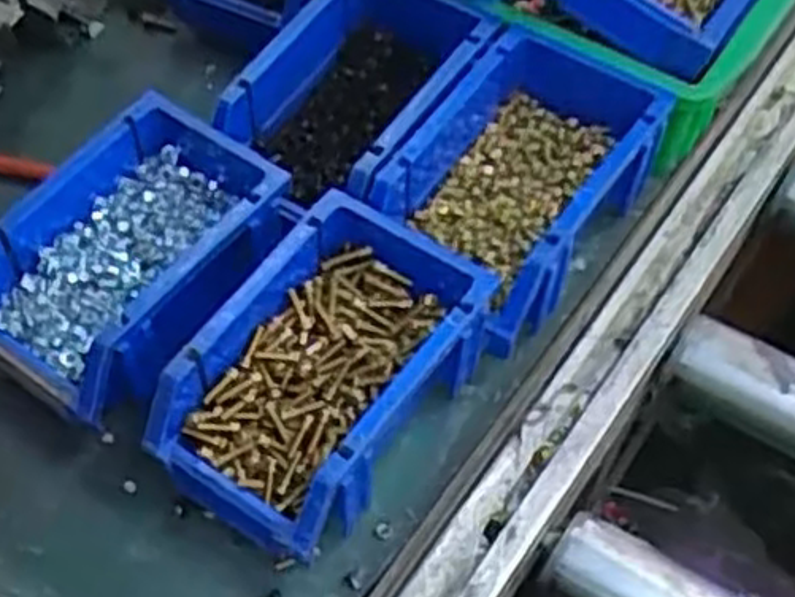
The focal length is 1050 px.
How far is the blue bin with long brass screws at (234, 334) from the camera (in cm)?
51.9
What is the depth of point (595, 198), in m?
0.53
